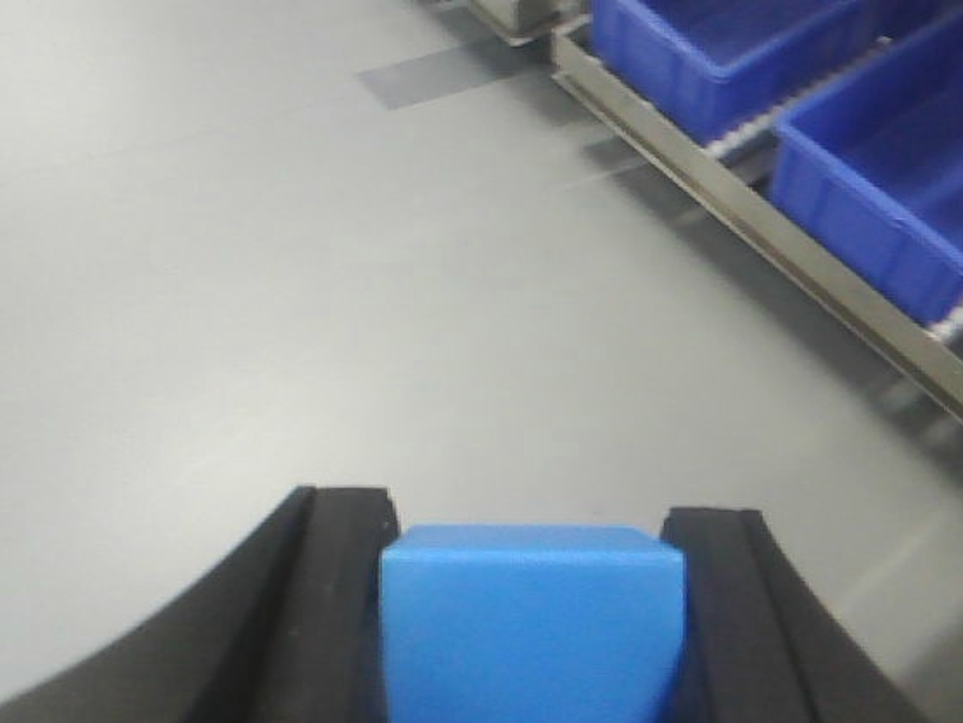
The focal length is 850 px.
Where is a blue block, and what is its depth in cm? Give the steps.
Pixel: (533, 675)
Edges: (384, 676), (673, 680)
Apparent span = sqrt((673 - 384)**2 + (680 - 676)**2) = 289 px
Physical span ~ 3.5 cm
Distance = focal length * physical span / apparent span = 850 * 3.5 / 289 = 10.3 cm
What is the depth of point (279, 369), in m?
1.38
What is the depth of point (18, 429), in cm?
133.2
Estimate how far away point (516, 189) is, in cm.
161.0
